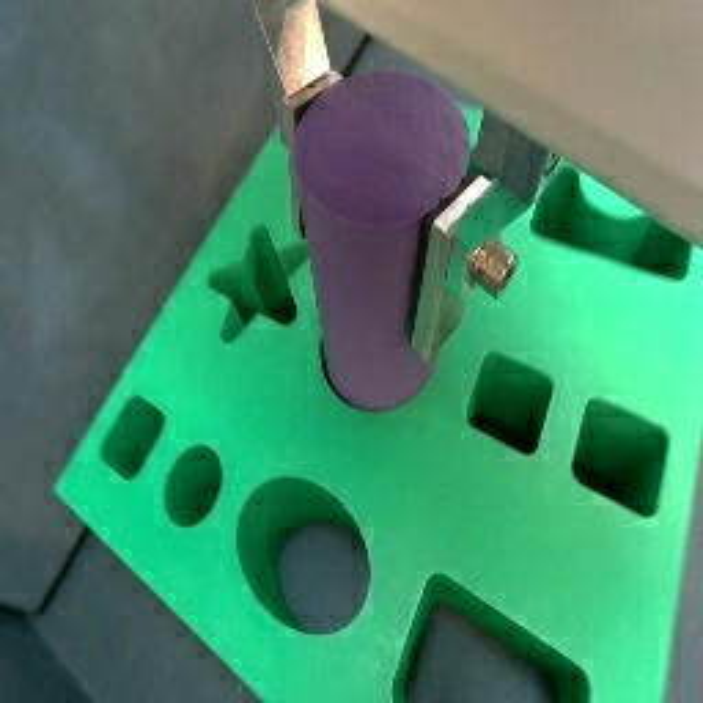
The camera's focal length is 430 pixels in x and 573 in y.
1. please estimate depth for the green board seen at (196, 416)
A rough figure will do. Spell it out.
Twenty centimetres.
2. please estimate depth for point (352, 427)
A rough figure will do. Spell it out.
Eighteen centimetres.
3. please estimate depth for point (388, 416)
A rough figure will do. Spell it out.
Eighteen centimetres.
4. please estimate depth for point (124, 56)
A rough figure will do. Spell it out.
Twenty-seven centimetres.
5. please estimate depth for point (232, 473)
A rough figure will do. Spell it out.
Eighteen centimetres.
